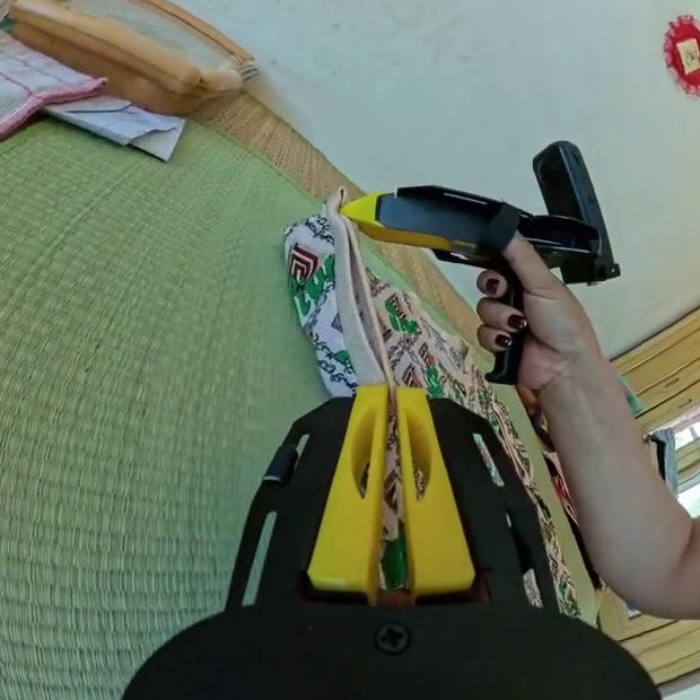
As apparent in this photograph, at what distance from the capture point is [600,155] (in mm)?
756

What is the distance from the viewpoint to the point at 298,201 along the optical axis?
530mm

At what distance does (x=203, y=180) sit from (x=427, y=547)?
446 millimetres

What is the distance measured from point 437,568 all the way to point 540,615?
25 millimetres

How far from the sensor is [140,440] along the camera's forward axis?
0.547 ft

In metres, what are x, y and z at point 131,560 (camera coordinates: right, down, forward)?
(-0.122, 0.103, 0.122)

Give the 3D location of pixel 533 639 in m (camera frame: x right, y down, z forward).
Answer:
(0.031, 0.050, 0.034)

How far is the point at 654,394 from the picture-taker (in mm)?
1528

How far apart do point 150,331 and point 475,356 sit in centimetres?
89.6

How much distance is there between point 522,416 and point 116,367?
1230 millimetres

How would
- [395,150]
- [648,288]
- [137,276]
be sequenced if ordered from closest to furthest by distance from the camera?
[137,276], [395,150], [648,288]

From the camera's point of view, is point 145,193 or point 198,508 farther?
point 145,193

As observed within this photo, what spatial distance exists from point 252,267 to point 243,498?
0.794 feet

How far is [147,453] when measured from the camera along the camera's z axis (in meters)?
0.166

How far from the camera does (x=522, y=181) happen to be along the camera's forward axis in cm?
88.1

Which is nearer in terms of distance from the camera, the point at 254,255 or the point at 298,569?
the point at 298,569

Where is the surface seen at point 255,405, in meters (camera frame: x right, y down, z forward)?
(-0.077, 0.043, 0.250)

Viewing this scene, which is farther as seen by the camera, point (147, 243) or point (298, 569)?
point (147, 243)

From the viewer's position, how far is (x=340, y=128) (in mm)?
763

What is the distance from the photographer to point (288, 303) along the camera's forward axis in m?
0.358

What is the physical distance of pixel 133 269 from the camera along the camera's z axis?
0.224 meters

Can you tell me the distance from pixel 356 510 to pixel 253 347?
0.234 meters

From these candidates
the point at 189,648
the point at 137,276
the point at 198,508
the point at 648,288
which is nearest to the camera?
the point at 189,648
